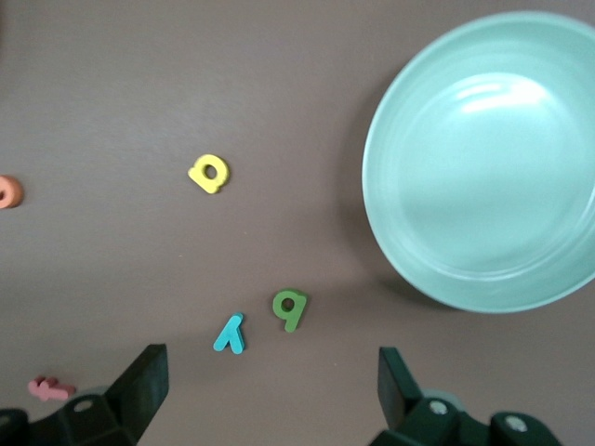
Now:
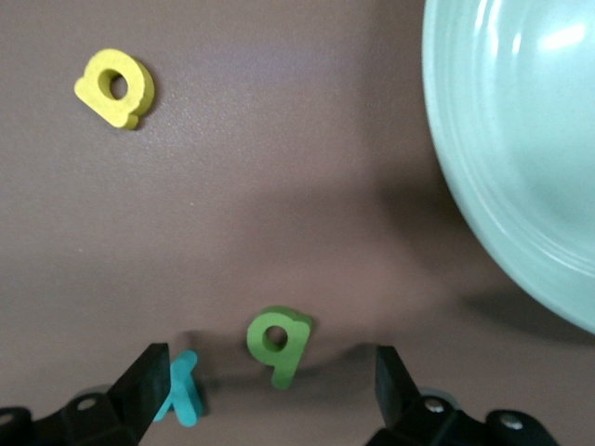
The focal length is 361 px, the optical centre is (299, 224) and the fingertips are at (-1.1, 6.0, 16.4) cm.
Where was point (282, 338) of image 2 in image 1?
[291, 305]
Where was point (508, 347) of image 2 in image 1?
[401, 308]
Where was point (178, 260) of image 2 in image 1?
[235, 263]
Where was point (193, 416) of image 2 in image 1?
[241, 348]
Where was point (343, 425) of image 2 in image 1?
[321, 351]
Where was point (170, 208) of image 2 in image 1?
[233, 234]
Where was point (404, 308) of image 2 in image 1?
[351, 287]
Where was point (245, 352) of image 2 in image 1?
[271, 312]
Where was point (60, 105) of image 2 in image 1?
[181, 182]
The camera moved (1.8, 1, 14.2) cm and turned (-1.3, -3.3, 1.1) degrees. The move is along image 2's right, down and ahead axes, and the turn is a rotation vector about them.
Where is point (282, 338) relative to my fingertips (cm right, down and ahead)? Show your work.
Same point in image 1: (291, 305)
Lens distortion: small
With the camera's turn undone = (291, 305) rotated by (1.3, 3.3, -1.1) degrees = (313, 296)
Shift in y = 296 - 338 = -42 px
Pixels from centre = 296 - 224 = 72 px
Depth = (focal length × move down - pixels from centre × move ahead) / shift = (361 × 1 - 72 × 14.2) / (-42) = (361 - 1022.4) / (-42) = -661.4 / (-42) = 15.7 cm
Right of the camera = (x - centre x) × depth / focal length = (282 - 299) × 15.7 / 361 = -0.7 cm
Down from the camera = (y - centre y) × depth / focal length = (338 - 224) × 15.7 / 361 = 5.0 cm
From the fingertips = (right, down, depth) - fingertips = (-0.7, 5.0, 15.7) - (-1.1, 6.0, 16.4) = (0.4, -1.0, -0.7) cm
Between the fingers? maybe
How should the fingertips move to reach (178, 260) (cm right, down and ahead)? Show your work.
Same point in image 1: (235, 263)
Lens distortion: small
With the camera's turn undone = (235, 263) rotated by (1.3, 3.3, -1.1) degrees = (257, 255)
Shift in x = 257 - 178 = 79 px
Pixels from centre = 257 - 299 = -42 px
Depth = (focal length × move right - pixels from centre × move ahead) / shift = (361 × 1.8 - (-42) × 14.2) / 79 = (649.8 - (-596.4)) / 79 = 1246.2 / 79 = 15.8 cm
Right of the camera = (x - centre x) × depth / focal length = (178 - 299) × 15.8 / 361 = -5.3 cm
Down from the camera = (y - centre y) × depth / focal length = (260 - 224) × 15.8 / 361 = 1.6 cm
From the fingertips = (right, down, depth) - fingertips = (-5.3, 1.6, 15.8) - (-1.1, 6.0, 16.4) = (-4.2, -4.4, -0.6) cm
Between the fingers? no
